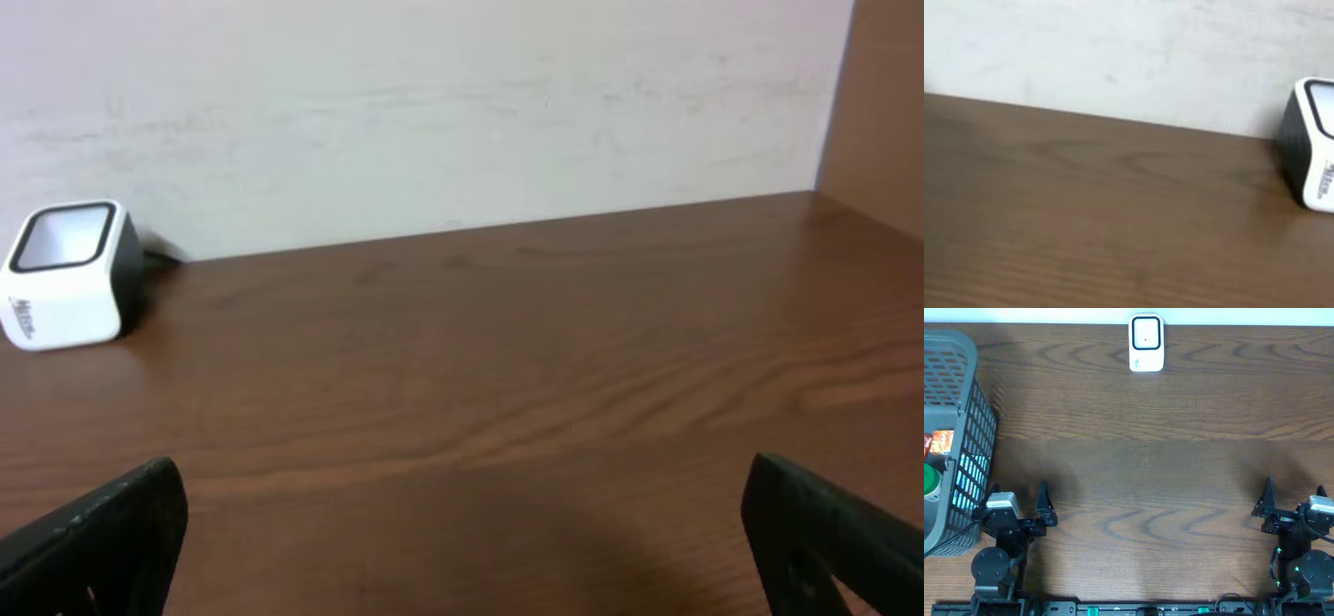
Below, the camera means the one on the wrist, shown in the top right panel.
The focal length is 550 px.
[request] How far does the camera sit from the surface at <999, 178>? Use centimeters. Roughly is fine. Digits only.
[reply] 47
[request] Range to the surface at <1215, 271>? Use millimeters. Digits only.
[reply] 403
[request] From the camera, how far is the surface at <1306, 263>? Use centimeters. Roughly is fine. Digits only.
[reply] 43
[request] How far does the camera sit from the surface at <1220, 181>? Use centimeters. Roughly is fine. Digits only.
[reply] 53
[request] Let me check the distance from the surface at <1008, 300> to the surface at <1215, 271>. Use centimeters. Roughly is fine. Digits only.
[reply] 16
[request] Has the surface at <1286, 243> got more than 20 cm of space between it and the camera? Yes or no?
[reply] Yes.
